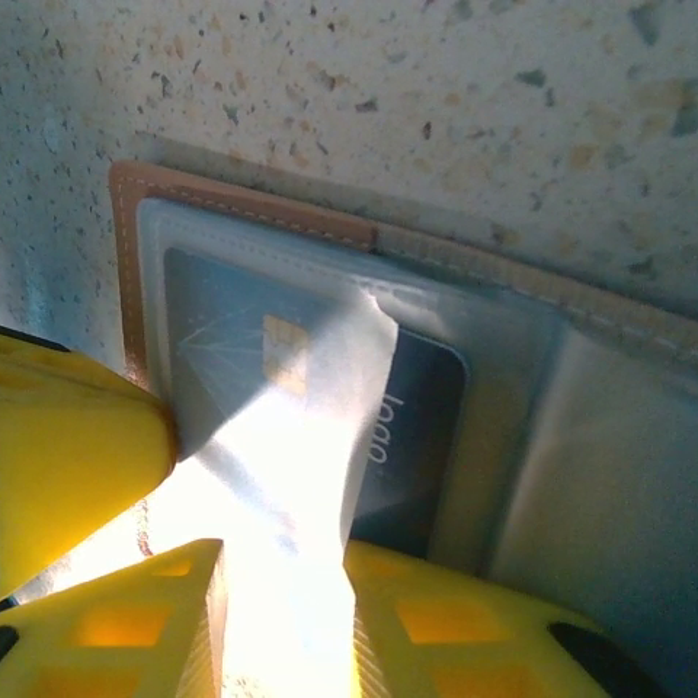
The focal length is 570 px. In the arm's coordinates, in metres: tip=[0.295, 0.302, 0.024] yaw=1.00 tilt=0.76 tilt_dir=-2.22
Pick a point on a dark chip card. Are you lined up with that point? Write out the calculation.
Dark chip card: at (300, 386)
Where the gripper would land if lowered vertically: (306, 545)
Gap right in the picture ≈ 0.000 m
Gap up in the picture ≈ 0.031 m
Picture right, in the arm's axes = (cos(yaw), sin(yaw)) = (cos(1.00), sin(1.00)) = (0.540, 0.841)
Picture up, in the arm's axes = (-sin(yaw), cos(yaw)) = (-0.841, 0.540)
Move = gap right × picture right + gap up × picture up = 0.000 × (0.540, 0.841) + 0.031 × (-0.841, 0.540) = (-0.026, 0.017) m
Goal = tip + move = (0.295, 0.302) + (-0.026, 0.017) = (0.269, 0.319) m
Distance to move = √((-0.026)² + 0.017²) = 0.031 m
Lined up (within 0.02 m)? 0.031 ≥ 0.02, so no
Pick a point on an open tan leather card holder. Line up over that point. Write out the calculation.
Open tan leather card holder: at (245, 213)
Where the gripper would land if lowered vertically: (306, 545)
Gap right in the picture ≈ -0.014 m
Gap up in the picture ≈ 0.054 m
Picture right, in the arm's axes = (cos(yaw), sin(yaw)) = (cos(1.00), sin(1.00)) = (0.540, 0.841)
Picture up, in the arm's axes = (-sin(yaw), cos(yaw)) = (-0.841, 0.540)
Move = gap right × picture right + gap up × picture up = -0.014 × (0.540, 0.841) + 0.054 × (-0.841, 0.540) = (-0.053, 0.017) m
Goal = tip + move = (0.295, 0.302) + (-0.053, 0.017) = (0.242, 0.319) m
Distance to move = √((-0.053)² + 0.017²) = 0.056 m
Lined up before moving (within 0.02 m)? 0.056 ≥ 0.02, so no
